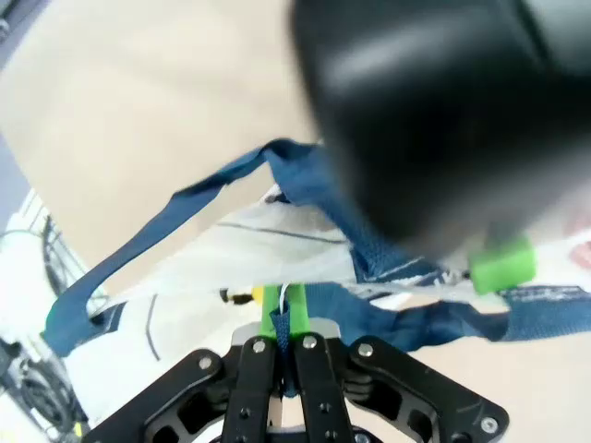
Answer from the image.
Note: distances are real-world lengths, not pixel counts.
Q: If I drew a straight line from point (434, 383) to point (294, 340), how long would it be?
A: 5.0 centimeters
Q: Now find how far point (566, 363) is from point (518, 385).
A: 9.0 centimeters
Q: How much distance separates the camera from point (293, 384)?
A: 10.4 centimeters
Q: Can you tell how far point (518, 385) is from the camera?
A: 34.5 centimeters
Q: What is the distance between point (335, 343) and point (293, 384), measured point to point?
A: 2.0 centimeters
Q: If I'm looking through this camera, how far away is point (434, 383)?
A: 8.2 centimeters
